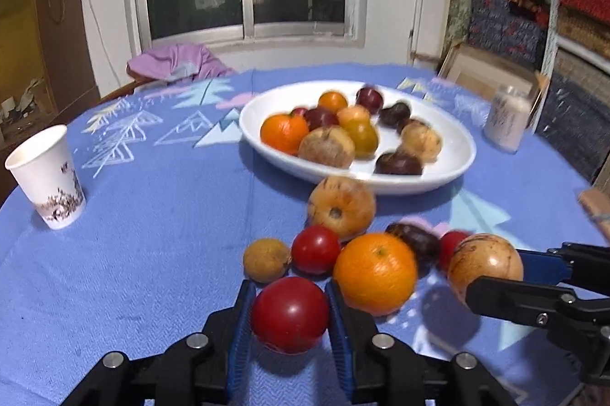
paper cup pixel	(48, 180)
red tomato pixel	(290, 314)
